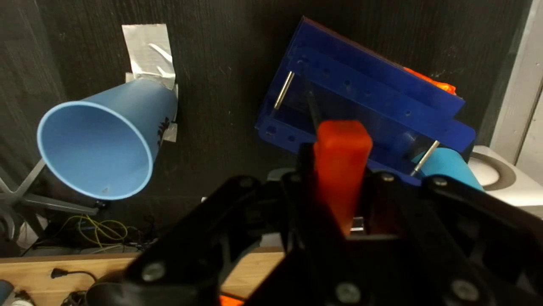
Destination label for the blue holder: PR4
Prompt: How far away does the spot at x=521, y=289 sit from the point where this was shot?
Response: 7.8 centimeters

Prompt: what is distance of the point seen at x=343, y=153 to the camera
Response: 12.1 centimeters

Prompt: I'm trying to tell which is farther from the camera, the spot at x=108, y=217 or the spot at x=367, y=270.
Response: the spot at x=108, y=217

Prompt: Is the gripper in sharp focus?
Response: No, the gripper close to the camera looks blurry.

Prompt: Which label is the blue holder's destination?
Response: The blue holder should go to PR4.

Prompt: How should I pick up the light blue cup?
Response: Grip it gently by the sides or rim; it seems taped down, so free it first

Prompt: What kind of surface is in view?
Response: A dark, wood-grained surface

